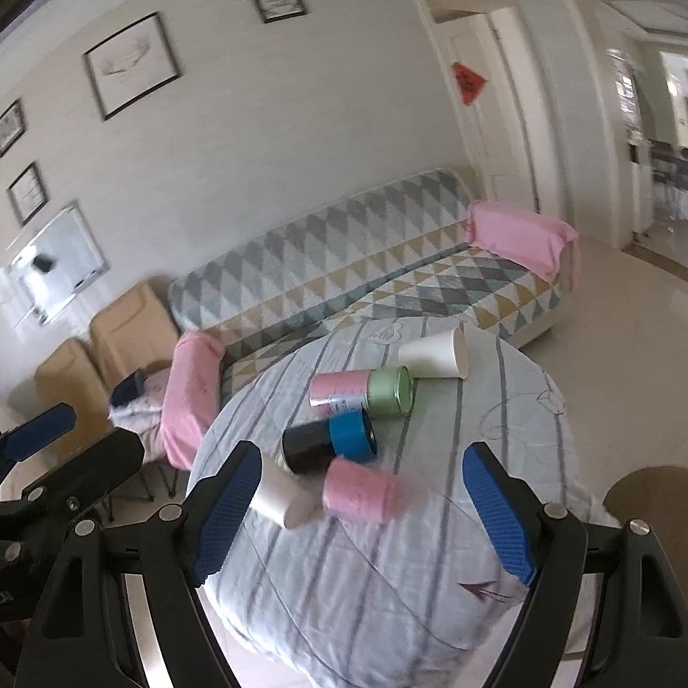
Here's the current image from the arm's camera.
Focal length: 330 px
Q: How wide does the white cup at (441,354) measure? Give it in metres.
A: From the image, the width of the white cup at (441,354) is estimated at 0.059 m.
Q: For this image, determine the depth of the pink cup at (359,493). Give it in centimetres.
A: The pink cup at (359,493) sits 30.5 cm from the camera.
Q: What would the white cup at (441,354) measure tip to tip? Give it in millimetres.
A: In real life, the white cup at (441,354) is about 98 mm long.
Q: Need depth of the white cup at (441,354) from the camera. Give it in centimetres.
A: The estimated depth of the white cup at (441,354) from the camera is 42.4 cm.
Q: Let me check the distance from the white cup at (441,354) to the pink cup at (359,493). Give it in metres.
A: The Euclidean distance from the white cup at (441,354) to the pink cup at (359,493) measures 0.213 m.
